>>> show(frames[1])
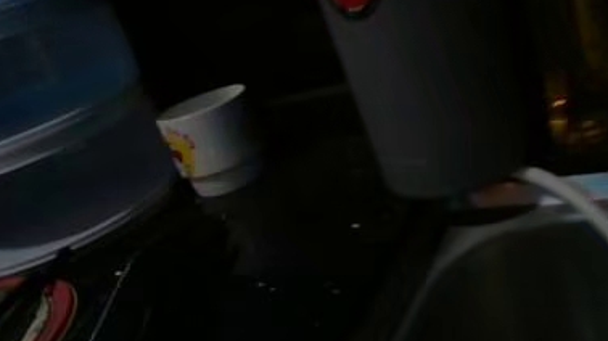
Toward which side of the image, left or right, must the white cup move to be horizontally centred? right
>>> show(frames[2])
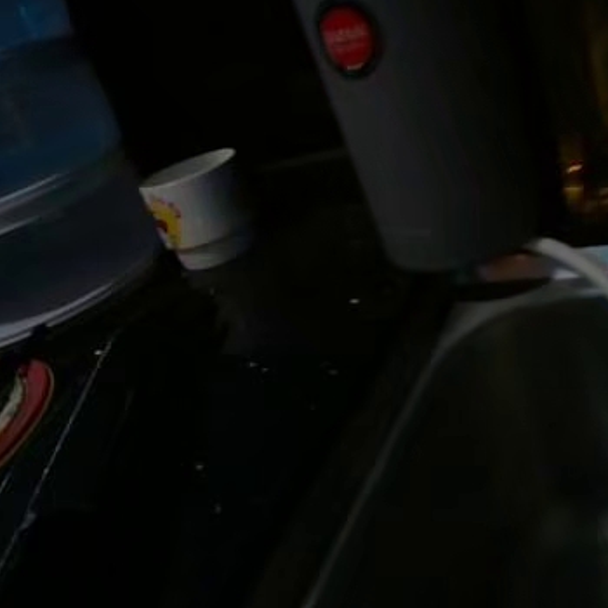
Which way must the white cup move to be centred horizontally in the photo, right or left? right
